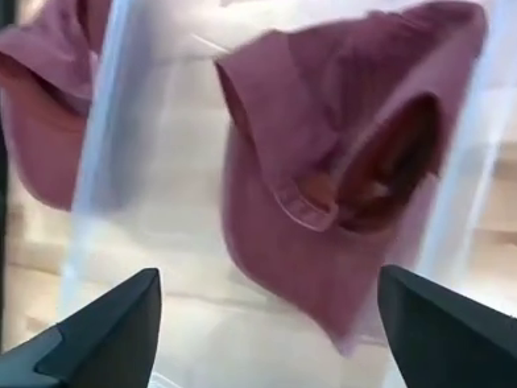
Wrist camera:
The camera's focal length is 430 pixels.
(1) Suppose the maroon cap at pixel (38, 54) and a cup placed at the exact middle of the image trade positions. Which way does the maroon cap at pixel (38, 54) travel, right or left?
Solution: right
(2) In a camera coordinate system whose z axis points into the scene, would the maroon hat at pixel (343, 91) sit at a lower z than the maroon cap at pixel (38, 54)?
Solution: yes
(3) Should the photographer's focus distance for the maroon hat at pixel (343, 91) be set nearer or farther compared with that for the maroon cap at pixel (38, 54)?
Solution: nearer
(4) Would sliding the maroon hat at pixel (343, 91) rightward in the image start closing the horizontal gap to the maroon cap at pixel (38, 54)?
Solution: no
(5) Does the maroon hat at pixel (343, 91) fall inside the right half of the frame?
Solution: yes
